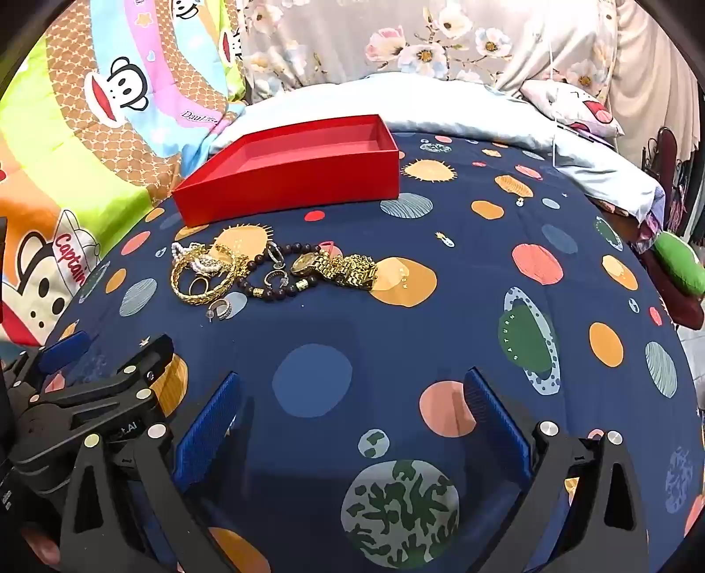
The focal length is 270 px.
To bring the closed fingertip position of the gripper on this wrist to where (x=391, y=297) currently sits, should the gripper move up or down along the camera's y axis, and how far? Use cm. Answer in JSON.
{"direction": "up", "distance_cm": 3.6}

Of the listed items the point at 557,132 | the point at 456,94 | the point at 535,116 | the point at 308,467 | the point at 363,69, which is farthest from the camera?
the point at 363,69

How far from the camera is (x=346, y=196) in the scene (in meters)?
0.250

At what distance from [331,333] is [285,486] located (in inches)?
3.48

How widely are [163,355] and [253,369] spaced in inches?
2.24

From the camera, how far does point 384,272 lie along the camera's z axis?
18.7cm

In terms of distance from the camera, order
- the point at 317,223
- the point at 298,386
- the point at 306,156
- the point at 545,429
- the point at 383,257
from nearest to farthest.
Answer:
the point at 545,429 < the point at 298,386 < the point at 383,257 < the point at 317,223 < the point at 306,156

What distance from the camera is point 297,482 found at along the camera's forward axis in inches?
3.96

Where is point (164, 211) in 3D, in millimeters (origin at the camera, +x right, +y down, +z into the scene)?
(-288, -130, 327)

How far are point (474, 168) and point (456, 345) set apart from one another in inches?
11.14

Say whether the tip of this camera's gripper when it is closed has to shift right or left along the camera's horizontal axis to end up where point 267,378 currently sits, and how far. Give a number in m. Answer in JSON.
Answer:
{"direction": "left", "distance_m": 0.048}

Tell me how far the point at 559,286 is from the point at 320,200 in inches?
8.83

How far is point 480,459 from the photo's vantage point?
99 millimetres

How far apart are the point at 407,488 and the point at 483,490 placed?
0.114 feet

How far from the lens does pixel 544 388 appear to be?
11.6cm

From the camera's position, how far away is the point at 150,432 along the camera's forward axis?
2.37 inches

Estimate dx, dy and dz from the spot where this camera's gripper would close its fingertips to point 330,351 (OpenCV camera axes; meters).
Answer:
(-0.014, -0.006, 0.019)

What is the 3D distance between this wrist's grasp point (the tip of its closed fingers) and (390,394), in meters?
0.020

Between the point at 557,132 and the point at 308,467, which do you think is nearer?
the point at 308,467

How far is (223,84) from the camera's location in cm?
60.5

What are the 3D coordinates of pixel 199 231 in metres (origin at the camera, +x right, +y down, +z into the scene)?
(-0.167, -0.071, 0.255)

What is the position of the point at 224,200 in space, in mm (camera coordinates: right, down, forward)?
(-132, -99, 246)

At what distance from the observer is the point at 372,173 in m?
0.232

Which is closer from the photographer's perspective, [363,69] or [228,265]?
[228,265]

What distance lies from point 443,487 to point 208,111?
85.1cm

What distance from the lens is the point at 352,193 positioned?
0.248 meters

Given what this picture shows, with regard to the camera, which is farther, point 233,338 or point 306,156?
point 306,156
